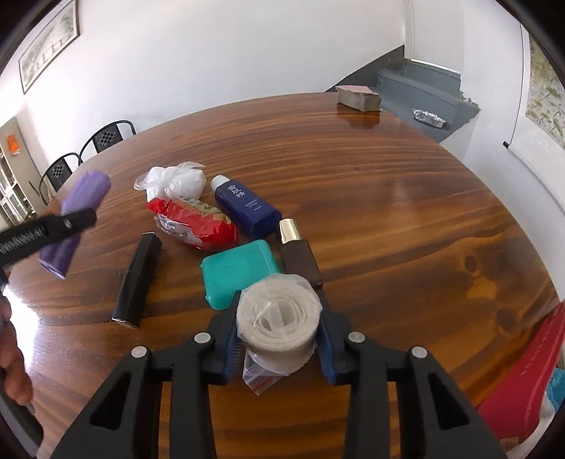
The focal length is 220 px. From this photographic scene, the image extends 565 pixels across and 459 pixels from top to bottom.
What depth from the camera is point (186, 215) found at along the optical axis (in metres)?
0.17

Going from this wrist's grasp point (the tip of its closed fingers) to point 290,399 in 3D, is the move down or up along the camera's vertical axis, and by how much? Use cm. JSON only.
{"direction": "down", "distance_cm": 5.0}

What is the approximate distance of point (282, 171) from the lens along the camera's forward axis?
9.37 inches

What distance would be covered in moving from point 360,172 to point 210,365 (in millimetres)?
232

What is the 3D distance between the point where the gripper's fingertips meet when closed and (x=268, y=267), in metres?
0.02

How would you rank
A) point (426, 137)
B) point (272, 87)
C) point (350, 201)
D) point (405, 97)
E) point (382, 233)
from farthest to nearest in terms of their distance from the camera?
point (272, 87), point (405, 97), point (426, 137), point (350, 201), point (382, 233)

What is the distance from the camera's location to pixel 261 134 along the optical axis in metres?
0.32

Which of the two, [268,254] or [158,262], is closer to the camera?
[268,254]

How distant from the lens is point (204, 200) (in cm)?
21.8

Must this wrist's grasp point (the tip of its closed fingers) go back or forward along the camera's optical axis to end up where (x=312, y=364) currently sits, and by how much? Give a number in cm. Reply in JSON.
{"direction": "back", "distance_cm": 2.1}

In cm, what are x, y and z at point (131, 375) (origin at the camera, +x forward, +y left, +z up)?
(5.1, 5.0, -4.5)

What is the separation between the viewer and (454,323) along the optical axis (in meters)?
0.10

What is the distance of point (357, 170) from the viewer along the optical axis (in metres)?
0.23

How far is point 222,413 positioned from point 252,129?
1.277 ft

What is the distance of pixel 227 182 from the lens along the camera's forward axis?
196 millimetres

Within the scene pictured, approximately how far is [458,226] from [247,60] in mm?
1726

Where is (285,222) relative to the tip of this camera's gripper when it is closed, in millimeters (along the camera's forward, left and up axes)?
(28, -4, 50)

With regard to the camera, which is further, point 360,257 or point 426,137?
point 426,137

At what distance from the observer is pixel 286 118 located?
36.8 cm

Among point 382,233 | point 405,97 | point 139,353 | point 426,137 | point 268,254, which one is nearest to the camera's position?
point 139,353

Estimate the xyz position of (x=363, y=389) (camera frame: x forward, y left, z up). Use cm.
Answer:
(5.0, -2.5, -4.4)

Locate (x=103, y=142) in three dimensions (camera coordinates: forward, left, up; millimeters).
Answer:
(1256, 1478, 844)

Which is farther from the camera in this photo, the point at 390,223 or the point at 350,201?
the point at 350,201

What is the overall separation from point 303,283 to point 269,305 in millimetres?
19

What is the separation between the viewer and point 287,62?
1.22 m

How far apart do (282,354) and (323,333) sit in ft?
0.06

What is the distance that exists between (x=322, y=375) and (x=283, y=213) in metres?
0.14
